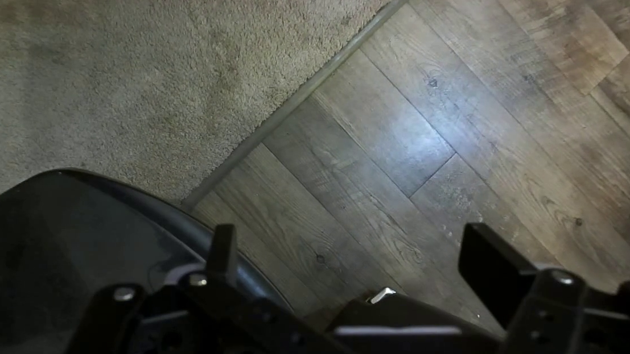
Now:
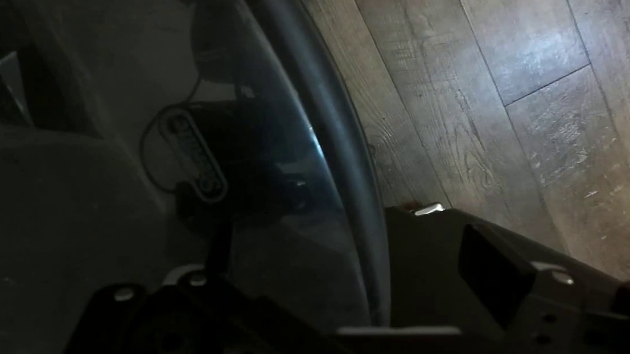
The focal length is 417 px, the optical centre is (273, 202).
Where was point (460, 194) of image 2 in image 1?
[401, 274]
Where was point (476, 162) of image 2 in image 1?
[404, 245]
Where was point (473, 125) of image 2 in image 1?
[391, 217]
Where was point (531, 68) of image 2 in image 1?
[416, 166]
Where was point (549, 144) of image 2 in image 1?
[452, 216]
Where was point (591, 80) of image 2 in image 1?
[462, 163]
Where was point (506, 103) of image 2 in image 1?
[409, 195]
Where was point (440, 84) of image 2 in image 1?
[355, 195]
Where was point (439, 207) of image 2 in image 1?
[388, 290]
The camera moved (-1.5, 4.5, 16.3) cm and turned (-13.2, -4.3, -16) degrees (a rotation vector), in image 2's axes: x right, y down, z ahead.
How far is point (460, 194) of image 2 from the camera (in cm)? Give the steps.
In image 1: (401, 274)
Lens distortion: small
Corrected for the turn = (401, 274) rotated by (13.2, 4.3, 16) degrees = (421, 216)
Parallax in x = 421 - 460 = -39 px
Pixels from centre = 421 - 273 = 148 px
Depth = (focal length * move right - pixels from centre * move ahead) / parallax = (417 * (-1.5) - 148 * 16.3) / (-39) = (-625.5 - 2412.4) / (-39) = -3037.9 / (-39) = 77.9 cm
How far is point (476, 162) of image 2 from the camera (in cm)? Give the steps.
In image 1: (404, 245)
Lens distortion: small
Corrected for the turn = (404, 245) rotated by (13.2, 4.3, 16) degrees = (434, 189)
Parallax in x = 434 - 476 = -42 px
Pixels from centre = 434 - 273 = 161 px
Depth = (focal length * move right - pixels from centre * move ahead) / parallax = (417 * (-1.5) - 161 * 16.3) / (-42) = (-625.5 - 2624.3) / (-42) = -3249.8 / (-42) = 77.4 cm
